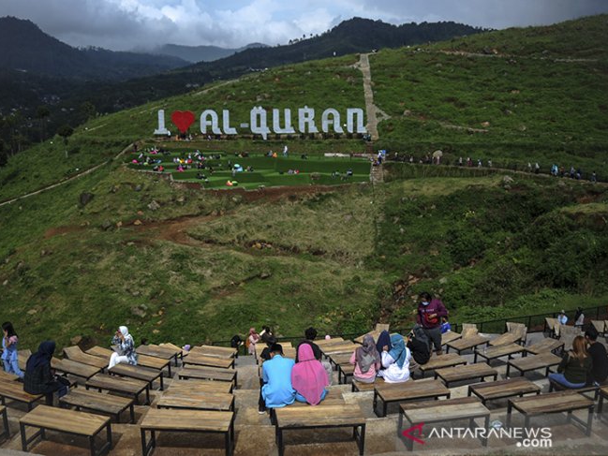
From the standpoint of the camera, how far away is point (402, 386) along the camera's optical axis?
9.29 m

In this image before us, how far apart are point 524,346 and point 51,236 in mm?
33061

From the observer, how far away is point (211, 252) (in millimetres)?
29179

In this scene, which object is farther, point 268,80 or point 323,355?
point 268,80

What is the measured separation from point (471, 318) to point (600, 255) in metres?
7.42

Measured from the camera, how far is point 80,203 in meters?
39.3

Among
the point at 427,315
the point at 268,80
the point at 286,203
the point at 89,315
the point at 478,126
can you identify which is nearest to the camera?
the point at 427,315

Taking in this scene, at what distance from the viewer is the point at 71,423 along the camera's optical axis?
7.37 meters

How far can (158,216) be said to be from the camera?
1341 inches

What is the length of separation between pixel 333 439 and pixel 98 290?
71.8 ft

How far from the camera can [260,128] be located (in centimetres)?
5351

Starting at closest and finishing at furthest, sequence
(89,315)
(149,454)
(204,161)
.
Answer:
(149,454) → (89,315) → (204,161)

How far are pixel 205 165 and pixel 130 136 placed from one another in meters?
21.5

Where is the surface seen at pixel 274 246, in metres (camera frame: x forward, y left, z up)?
(31.44, 2.04, -1.31)

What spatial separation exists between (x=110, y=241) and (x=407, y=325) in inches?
790

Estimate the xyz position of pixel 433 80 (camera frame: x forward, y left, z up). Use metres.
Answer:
(71.37, -20.30, 23.14)

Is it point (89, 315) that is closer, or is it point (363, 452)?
point (363, 452)

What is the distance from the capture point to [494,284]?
80.3 ft

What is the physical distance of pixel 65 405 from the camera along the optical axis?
9.19m

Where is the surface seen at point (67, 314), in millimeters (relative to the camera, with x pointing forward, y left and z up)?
(24863, 13221, -4823)

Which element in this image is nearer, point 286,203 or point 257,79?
point 286,203

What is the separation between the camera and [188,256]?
2849 cm

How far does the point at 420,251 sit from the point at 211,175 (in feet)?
64.7
